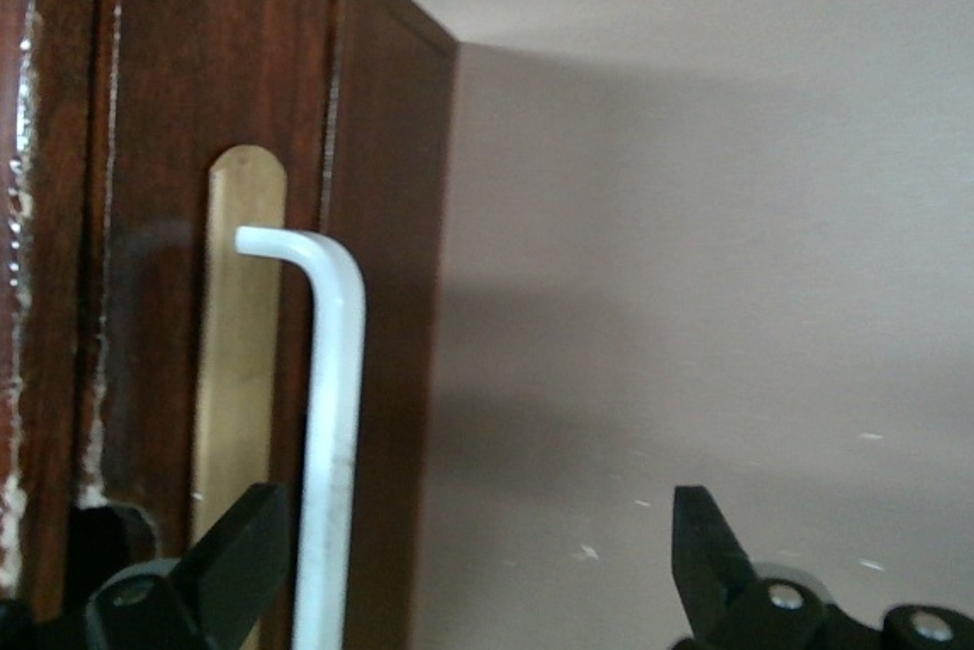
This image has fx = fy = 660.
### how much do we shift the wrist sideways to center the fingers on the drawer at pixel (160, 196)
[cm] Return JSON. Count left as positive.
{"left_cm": 6.9}

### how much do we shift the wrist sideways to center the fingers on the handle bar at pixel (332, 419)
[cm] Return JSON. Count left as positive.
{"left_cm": 3.7}

